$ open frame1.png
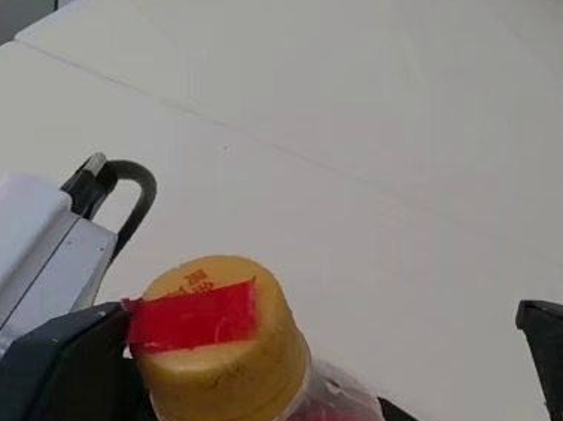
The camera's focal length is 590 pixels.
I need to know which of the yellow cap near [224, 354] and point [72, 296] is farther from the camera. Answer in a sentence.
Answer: Out of the yellow cap near [224, 354] and point [72, 296], the one further from the camera is point [72, 296].
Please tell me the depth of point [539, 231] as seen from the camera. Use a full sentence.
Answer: The distance from the camera to point [539, 231] comes out to 12.5 inches.
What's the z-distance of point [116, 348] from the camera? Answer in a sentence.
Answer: From the viewpoint of this photo, point [116, 348] is 3.6 inches away.
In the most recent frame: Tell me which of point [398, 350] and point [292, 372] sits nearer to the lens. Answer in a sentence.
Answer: Checking point [398, 350] against point [292, 372], the one with less depth is point [292, 372].
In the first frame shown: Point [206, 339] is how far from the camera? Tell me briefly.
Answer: Point [206, 339] has a depth from the camera of 3.7 inches.
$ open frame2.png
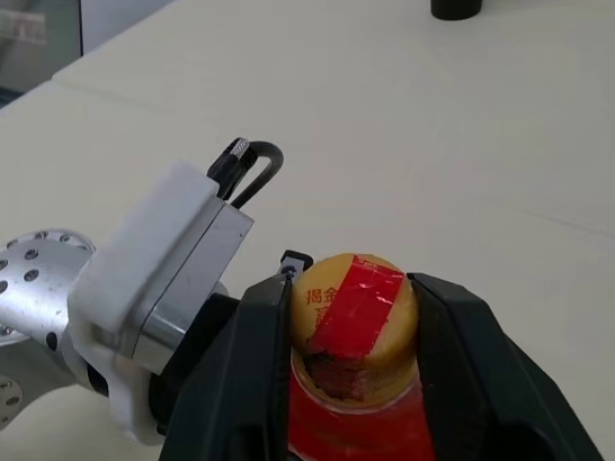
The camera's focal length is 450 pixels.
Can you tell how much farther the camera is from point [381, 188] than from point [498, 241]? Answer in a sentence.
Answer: Relative to the camera, point [381, 188] is deeper than point [498, 241] by 2.2 inches.
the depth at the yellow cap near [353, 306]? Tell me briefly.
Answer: The yellow cap near [353, 306] sits 3.4 inches from the camera.
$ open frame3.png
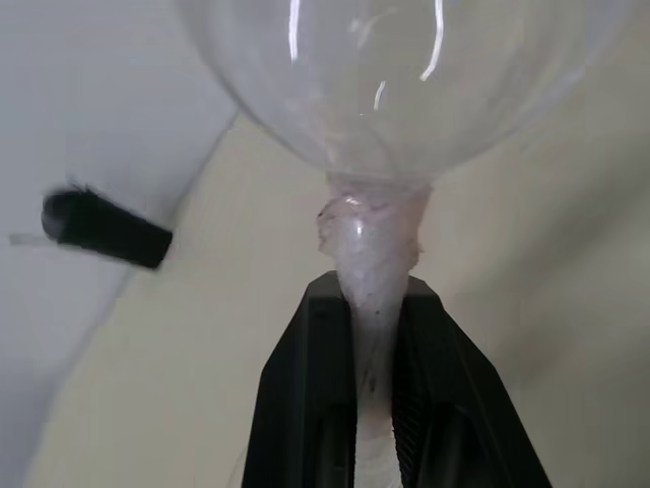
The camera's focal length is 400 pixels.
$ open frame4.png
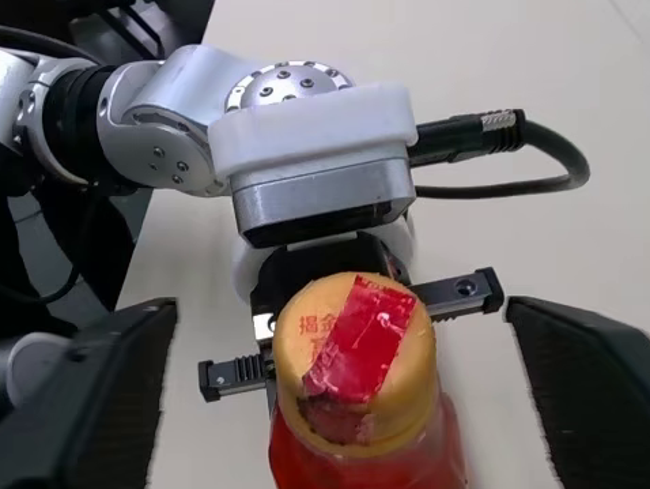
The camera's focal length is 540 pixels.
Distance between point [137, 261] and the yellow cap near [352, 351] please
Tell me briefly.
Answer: Straight-line distance, point [137, 261] to the yellow cap near [352, 351]: 11.5 inches.
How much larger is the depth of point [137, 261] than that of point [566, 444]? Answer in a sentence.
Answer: Seen from the camera, point [137, 261] lies further off than point [566, 444] by about 10.8 inches.
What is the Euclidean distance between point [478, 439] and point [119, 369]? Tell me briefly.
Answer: The distance separating point [478, 439] and point [119, 369] is roughly 8.8 inches.
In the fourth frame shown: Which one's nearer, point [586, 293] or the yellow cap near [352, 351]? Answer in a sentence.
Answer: Of point [586, 293] and the yellow cap near [352, 351], the one in front from the camera's view is the yellow cap near [352, 351].
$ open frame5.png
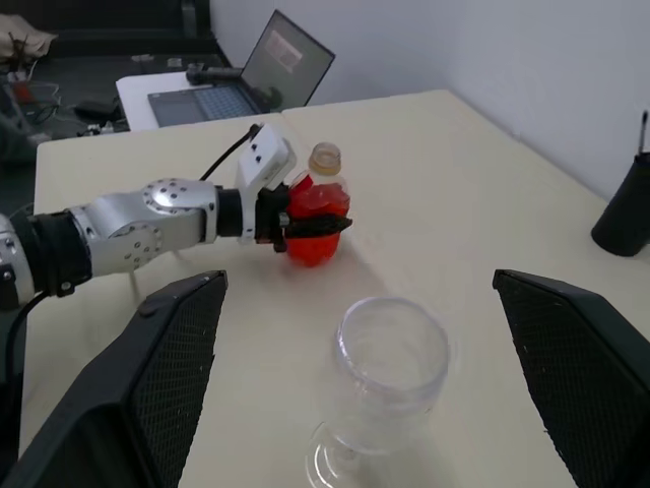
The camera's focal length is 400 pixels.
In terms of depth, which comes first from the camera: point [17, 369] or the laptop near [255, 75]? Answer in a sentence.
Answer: In the depth comparison of point [17, 369] and the laptop near [255, 75], the closer one is point [17, 369].
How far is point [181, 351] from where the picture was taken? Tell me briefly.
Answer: The depth of point [181, 351] is 2.9 inches.
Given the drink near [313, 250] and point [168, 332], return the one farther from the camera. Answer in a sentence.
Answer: Of the drink near [313, 250] and point [168, 332], the more distant from the viewpoint is the drink near [313, 250].
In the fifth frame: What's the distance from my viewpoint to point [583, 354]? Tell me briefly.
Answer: The distance between the lens and point [583, 354] is 2.7 inches.
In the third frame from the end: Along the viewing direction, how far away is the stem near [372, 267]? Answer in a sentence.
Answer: The camera is separated from the stem near [372, 267] by 2.7 inches.
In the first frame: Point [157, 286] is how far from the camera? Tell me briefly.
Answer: The range from the camera to point [157, 286] is 4.2 inches.
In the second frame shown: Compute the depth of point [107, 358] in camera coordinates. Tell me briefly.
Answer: Along the camera's viewing axis, point [107, 358] is 5.1 inches out.
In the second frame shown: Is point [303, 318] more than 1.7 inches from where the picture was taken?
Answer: Yes
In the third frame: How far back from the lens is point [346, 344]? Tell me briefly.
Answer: Point [346, 344] appears at a camera distance of 2.6 inches.
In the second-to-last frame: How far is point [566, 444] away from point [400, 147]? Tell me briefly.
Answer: Between point [566, 444] and point [400, 147], the distance is 3.3 inches.
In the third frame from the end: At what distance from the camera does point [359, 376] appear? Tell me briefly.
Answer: In camera coordinates, point [359, 376] has a depth of 2.9 inches.
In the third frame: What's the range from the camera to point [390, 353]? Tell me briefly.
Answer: Point [390, 353] sits 2.9 inches from the camera.
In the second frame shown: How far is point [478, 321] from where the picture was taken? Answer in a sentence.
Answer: Relative to the camera, point [478, 321] sits at a depth of 2.9 inches.
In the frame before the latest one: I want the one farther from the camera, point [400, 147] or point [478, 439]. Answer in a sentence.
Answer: Measured from the camera, the farther of point [400, 147] and point [478, 439] is point [478, 439].
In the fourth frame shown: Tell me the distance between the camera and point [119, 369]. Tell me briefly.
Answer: Point [119, 369] is at a depth of 2.8 inches.
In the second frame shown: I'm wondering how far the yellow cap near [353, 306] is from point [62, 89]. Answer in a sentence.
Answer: Taking depth into account, point [62, 89] and the yellow cap near [353, 306] are 25.9 inches apart.
